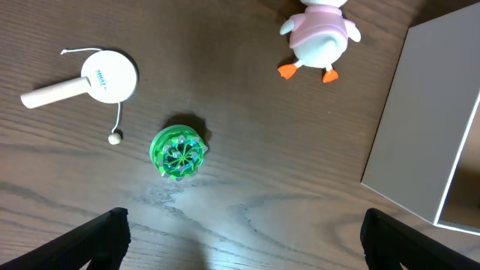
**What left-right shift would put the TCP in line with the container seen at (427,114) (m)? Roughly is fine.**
0.18 right

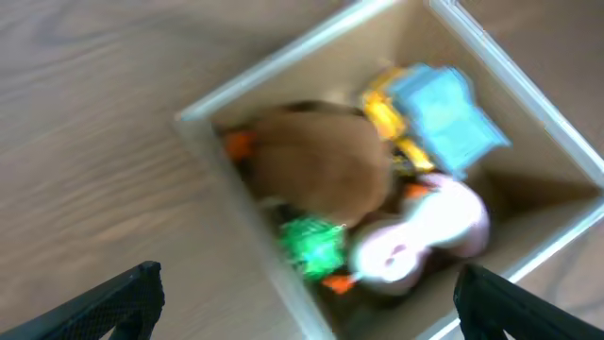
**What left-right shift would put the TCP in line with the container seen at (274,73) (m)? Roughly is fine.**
0.02 left

